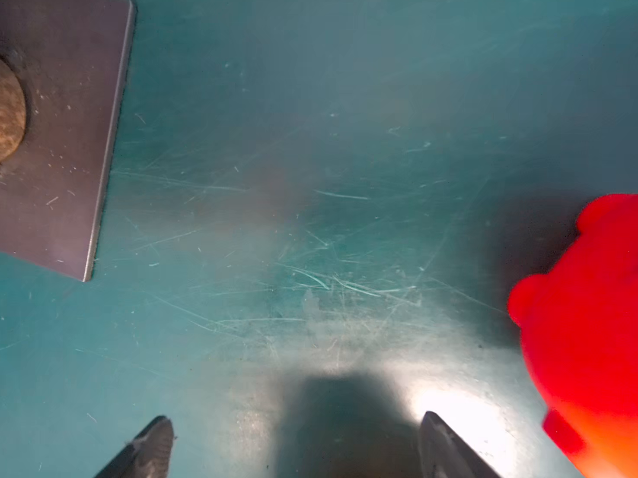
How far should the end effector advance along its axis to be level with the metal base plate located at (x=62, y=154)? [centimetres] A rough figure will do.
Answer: About 11 cm.
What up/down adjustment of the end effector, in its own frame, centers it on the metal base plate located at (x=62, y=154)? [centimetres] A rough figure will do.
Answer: Move 6 cm up.
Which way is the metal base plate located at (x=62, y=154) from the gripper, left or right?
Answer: Left, as far as I can tell.
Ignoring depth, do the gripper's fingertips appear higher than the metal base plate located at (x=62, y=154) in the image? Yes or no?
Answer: No.
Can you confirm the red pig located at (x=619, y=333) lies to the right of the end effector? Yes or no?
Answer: Yes.
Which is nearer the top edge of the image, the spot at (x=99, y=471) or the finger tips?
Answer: The finger tips are nearer the top of the image than the spot at (x=99, y=471).
